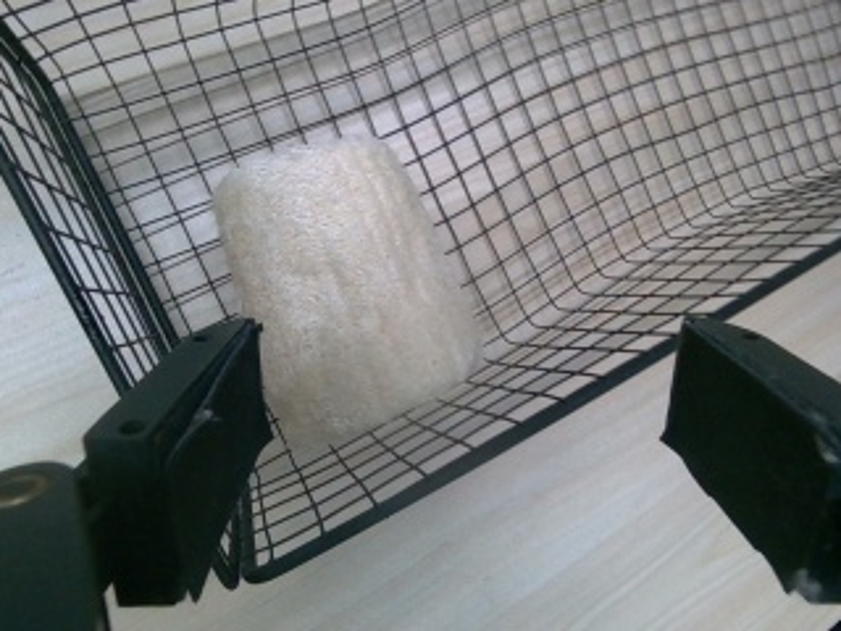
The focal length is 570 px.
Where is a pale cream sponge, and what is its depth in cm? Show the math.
Position in the image: (356, 298)
Edges: (284, 150), (397, 413)
Apparent size = √((397 − 284)² + (413 − 150)²) = 286 px
Physical size ≈ 7.5 cm
Depth = focal length × physical size / apparent size = 570 × 7.5 / 286 = 14.9 cm
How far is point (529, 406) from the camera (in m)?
0.231
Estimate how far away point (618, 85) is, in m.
0.247
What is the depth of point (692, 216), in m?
0.256
